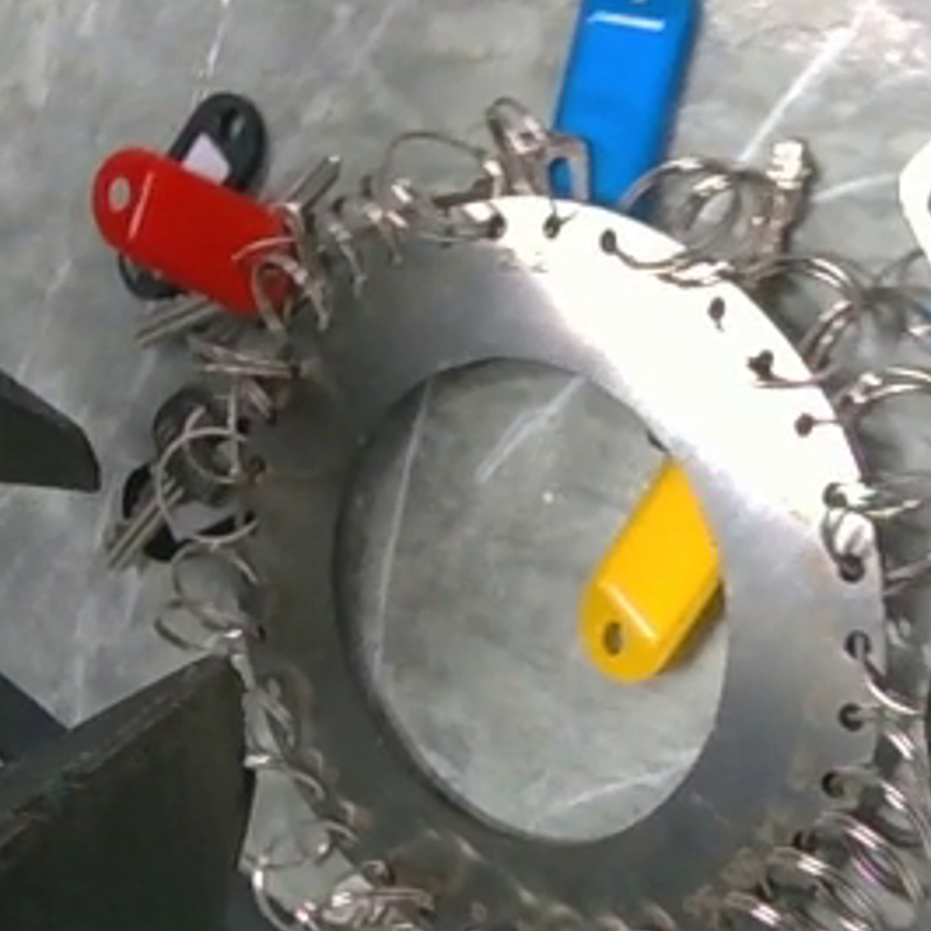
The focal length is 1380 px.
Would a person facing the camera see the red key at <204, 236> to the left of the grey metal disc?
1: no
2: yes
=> 1: no
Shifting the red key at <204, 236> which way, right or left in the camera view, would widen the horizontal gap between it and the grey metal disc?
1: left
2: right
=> 1: left
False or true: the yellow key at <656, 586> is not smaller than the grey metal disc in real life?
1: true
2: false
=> 2: false
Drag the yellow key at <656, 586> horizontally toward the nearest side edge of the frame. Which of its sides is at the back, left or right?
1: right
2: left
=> 2: left
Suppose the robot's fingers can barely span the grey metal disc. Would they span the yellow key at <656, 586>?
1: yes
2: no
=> 1: yes
